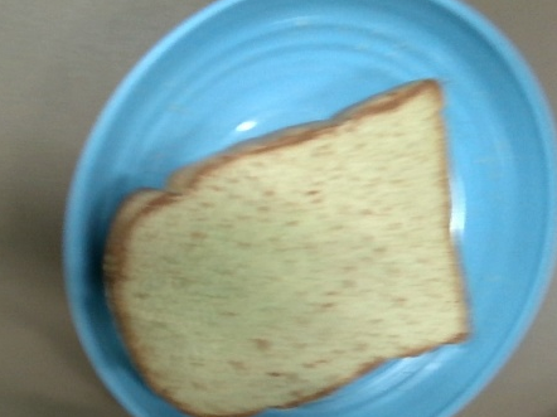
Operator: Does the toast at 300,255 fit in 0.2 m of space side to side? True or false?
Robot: true
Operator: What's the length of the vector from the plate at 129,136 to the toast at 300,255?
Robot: 0.075 m
